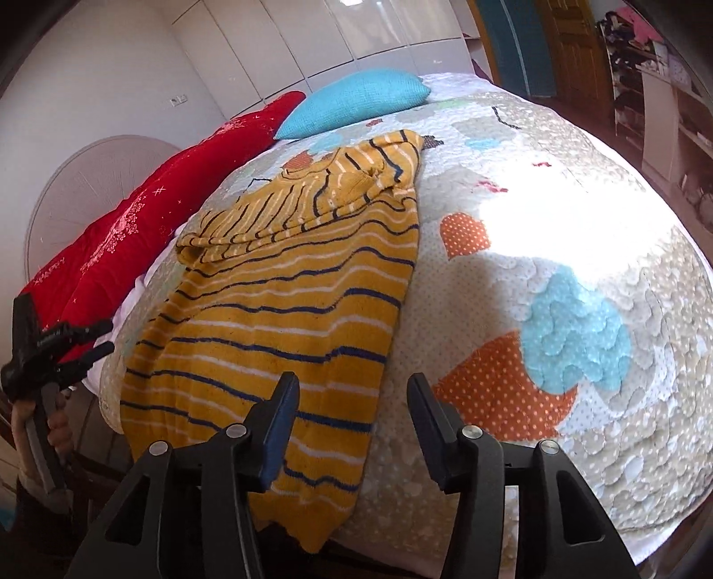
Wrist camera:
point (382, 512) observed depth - 121 mm.
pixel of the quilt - (557, 250)
